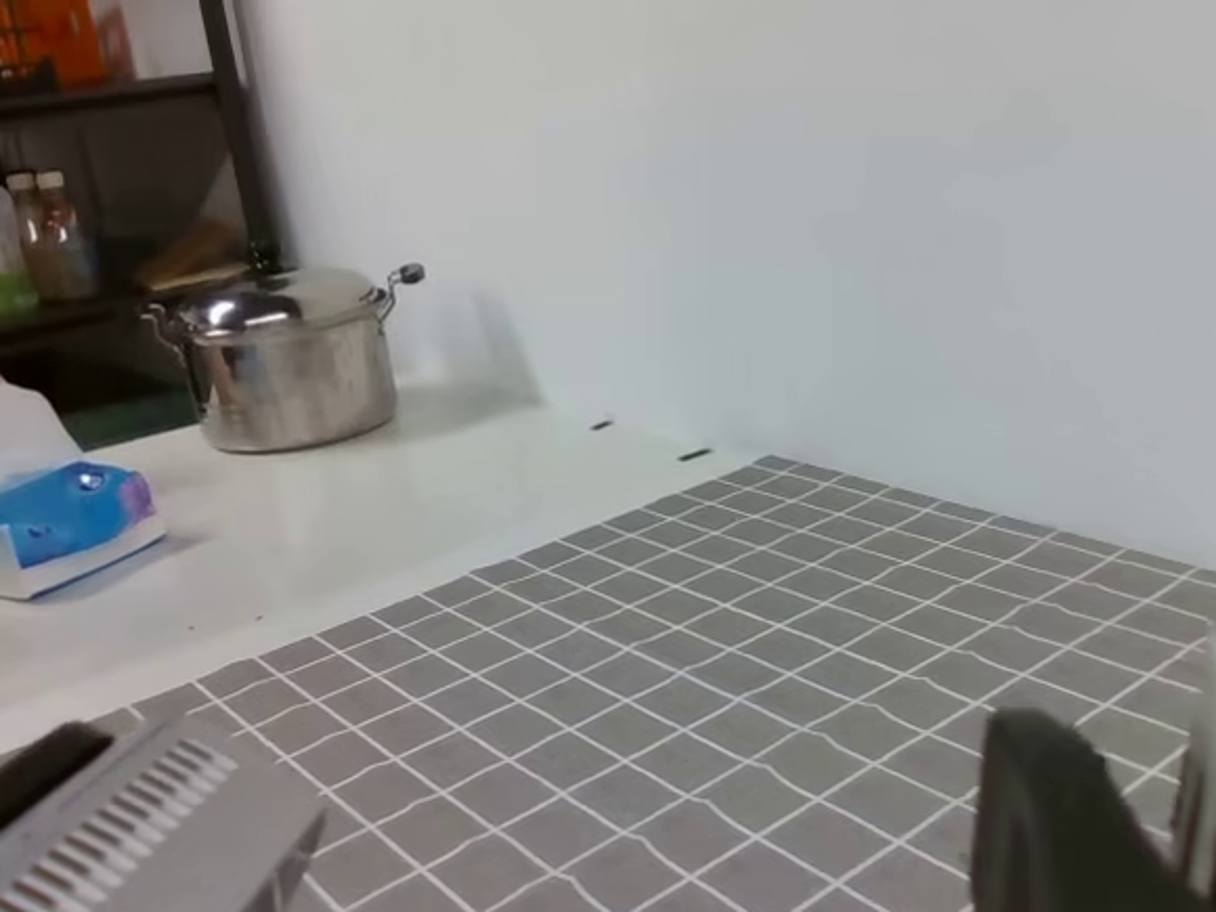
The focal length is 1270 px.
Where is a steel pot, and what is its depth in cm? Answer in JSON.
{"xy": [286, 361], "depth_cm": 117.5}
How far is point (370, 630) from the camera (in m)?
0.809
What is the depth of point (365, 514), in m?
1.019
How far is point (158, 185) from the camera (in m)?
1.964
